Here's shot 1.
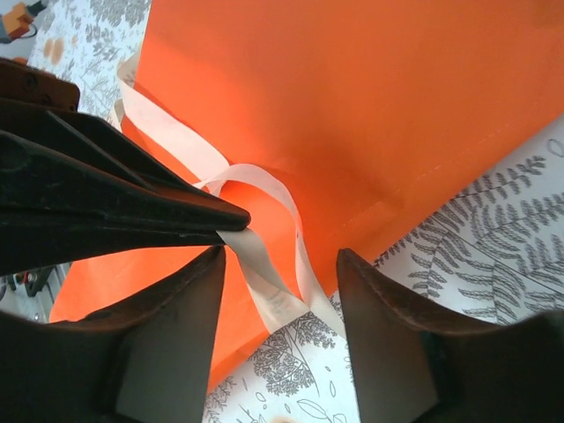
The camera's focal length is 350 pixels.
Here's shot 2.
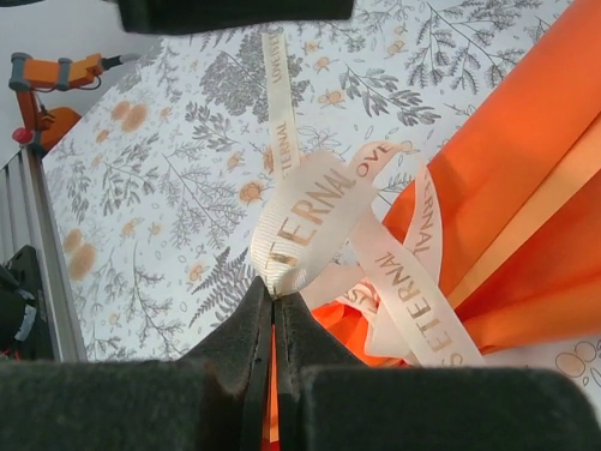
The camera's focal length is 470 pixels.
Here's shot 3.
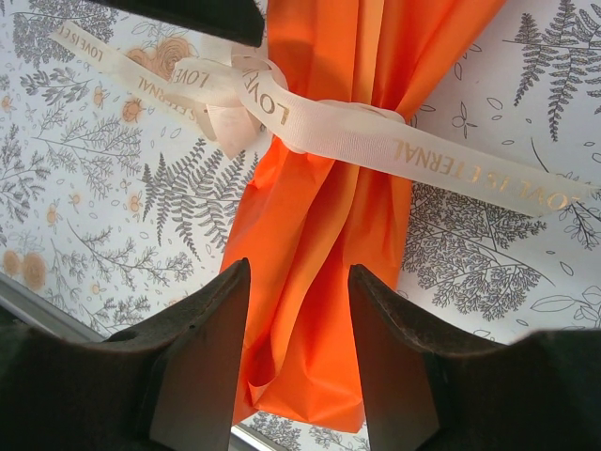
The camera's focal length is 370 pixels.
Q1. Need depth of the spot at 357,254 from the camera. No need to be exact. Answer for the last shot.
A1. Approx. 20 cm.

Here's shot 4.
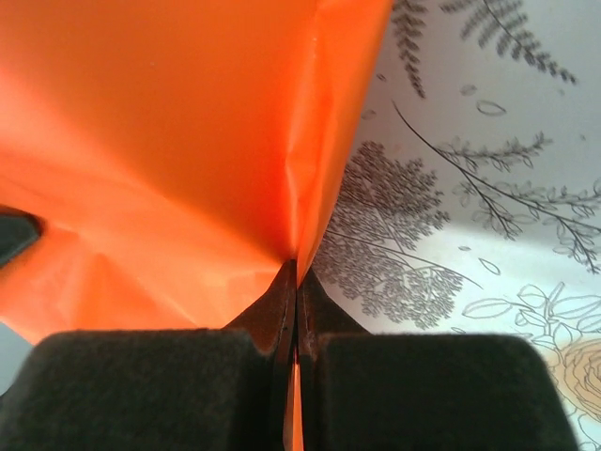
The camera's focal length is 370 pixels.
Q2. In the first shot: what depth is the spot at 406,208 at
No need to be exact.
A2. Approx. 16 cm.

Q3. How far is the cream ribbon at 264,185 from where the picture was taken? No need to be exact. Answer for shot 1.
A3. Approx. 19 cm.

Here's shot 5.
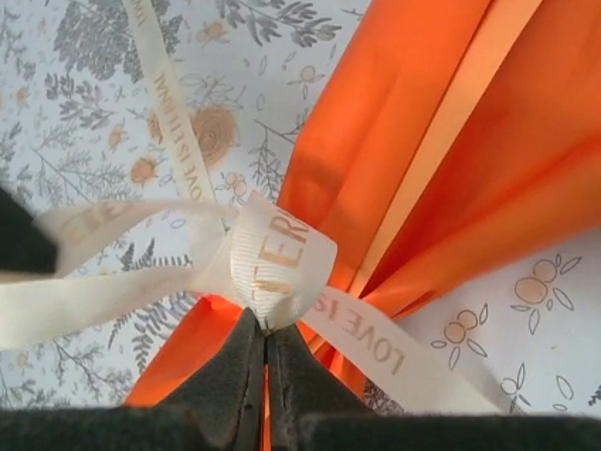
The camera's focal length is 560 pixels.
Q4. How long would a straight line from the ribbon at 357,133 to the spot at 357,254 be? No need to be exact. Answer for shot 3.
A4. Approx. 6 cm.

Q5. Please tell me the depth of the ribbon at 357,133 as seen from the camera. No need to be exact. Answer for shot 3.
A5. Approx. 17 cm.

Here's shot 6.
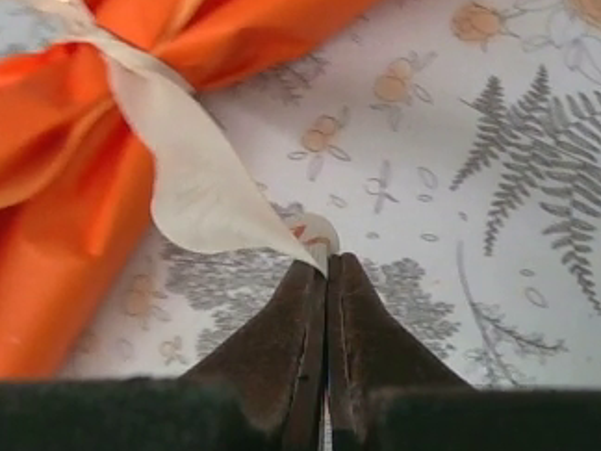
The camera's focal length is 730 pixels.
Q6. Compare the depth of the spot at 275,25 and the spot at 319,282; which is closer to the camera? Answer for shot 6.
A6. The spot at 319,282.

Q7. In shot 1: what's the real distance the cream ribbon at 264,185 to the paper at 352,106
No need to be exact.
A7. Approx. 6 cm.

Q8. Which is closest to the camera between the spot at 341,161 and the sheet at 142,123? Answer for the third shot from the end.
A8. The spot at 341,161.

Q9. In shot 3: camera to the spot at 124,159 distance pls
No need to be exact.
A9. Approx. 33 cm.

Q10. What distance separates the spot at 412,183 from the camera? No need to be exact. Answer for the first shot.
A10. Approx. 16 cm.

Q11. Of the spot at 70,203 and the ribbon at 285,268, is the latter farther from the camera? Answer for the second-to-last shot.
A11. No.

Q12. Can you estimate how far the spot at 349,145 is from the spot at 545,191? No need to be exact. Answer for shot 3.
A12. Approx. 11 cm.

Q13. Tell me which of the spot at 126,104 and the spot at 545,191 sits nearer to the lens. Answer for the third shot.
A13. The spot at 545,191.

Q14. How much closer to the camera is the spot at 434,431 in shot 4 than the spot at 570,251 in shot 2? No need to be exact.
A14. 19 cm.

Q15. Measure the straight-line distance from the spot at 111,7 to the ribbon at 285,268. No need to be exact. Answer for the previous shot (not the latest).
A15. Approx. 40 cm.

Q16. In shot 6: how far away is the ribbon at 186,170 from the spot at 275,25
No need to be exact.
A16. Approx. 9 cm.

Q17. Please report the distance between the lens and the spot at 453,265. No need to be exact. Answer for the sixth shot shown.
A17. Approx. 27 cm.

